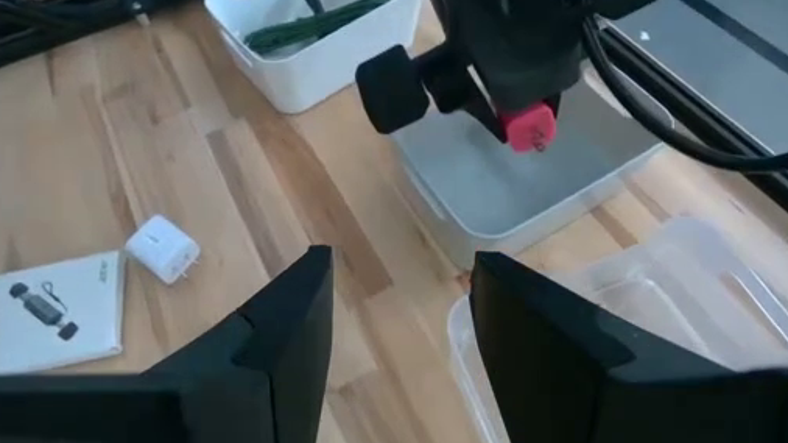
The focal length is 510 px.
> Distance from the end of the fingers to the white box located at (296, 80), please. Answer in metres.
approximately 0.386 m
